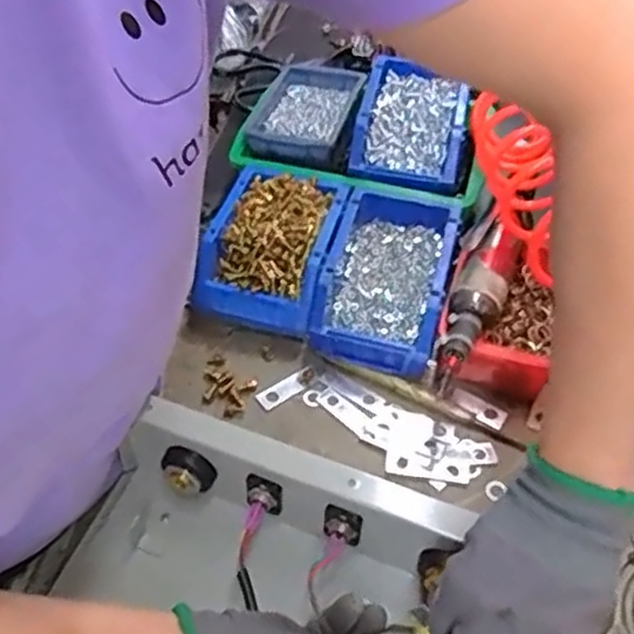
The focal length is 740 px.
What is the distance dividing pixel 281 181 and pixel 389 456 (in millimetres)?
265

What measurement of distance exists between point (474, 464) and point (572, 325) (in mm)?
257

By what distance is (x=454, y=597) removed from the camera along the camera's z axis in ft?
1.314

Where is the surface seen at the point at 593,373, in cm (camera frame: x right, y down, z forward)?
(12.5, 2.5, 34.5)

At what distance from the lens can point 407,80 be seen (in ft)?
2.522

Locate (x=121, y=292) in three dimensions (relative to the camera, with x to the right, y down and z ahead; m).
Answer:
(-0.082, -0.010, 0.307)

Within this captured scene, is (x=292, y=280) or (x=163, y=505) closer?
(x=163, y=505)

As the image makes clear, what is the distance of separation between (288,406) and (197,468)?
0.131 metres

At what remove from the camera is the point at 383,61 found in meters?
0.761

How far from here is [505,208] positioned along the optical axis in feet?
2.065

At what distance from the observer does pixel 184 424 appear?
50.4 cm

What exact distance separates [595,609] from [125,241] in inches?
11.08

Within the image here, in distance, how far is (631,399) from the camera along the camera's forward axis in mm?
338

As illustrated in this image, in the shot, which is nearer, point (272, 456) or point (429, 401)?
point (272, 456)

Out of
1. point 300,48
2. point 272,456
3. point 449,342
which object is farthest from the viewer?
point 300,48

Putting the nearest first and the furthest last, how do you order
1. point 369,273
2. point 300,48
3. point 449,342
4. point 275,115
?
1. point 449,342
2. point 369,273
3. point 275,115
4. point 300,48

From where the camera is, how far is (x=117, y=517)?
0.525 m

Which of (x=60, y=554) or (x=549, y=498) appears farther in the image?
(x=60, y=554)

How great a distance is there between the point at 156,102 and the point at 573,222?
0.594 feet

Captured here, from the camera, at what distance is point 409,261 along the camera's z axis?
26.47 inches

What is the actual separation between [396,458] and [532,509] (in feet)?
0.659

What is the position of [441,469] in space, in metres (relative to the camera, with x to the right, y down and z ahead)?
(0.095, 0.116, 0.584)

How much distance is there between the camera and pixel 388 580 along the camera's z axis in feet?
1.667
